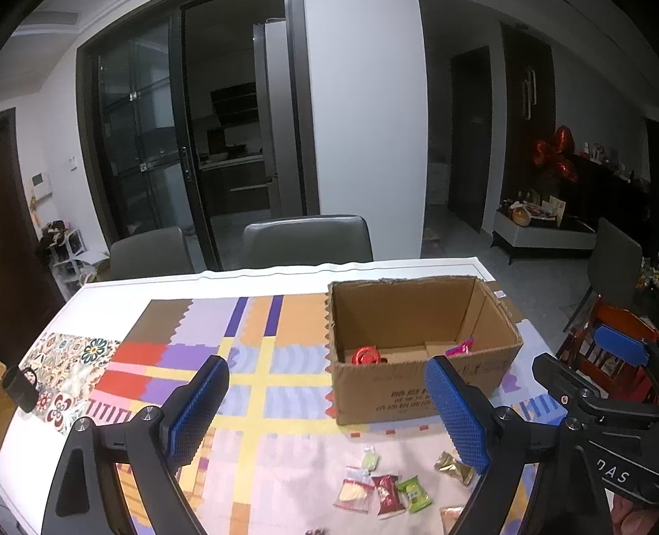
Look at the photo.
As far as I can tell, the spot at pixel (406, 115) is 1184 mm from the camera.
The segment joining the spot at pixel (243, 268) and the spot at pixel (158, 163) has a length of 1217 mm.
Seen from the camera, the spot at pixel (509, 144) lies at a depth of 1847 mm.
The distance from the camera to the spot at pixel (297, 493) is 245 mm.
The camera is separated from the spot at pixel (174, 424) by 67 mm.
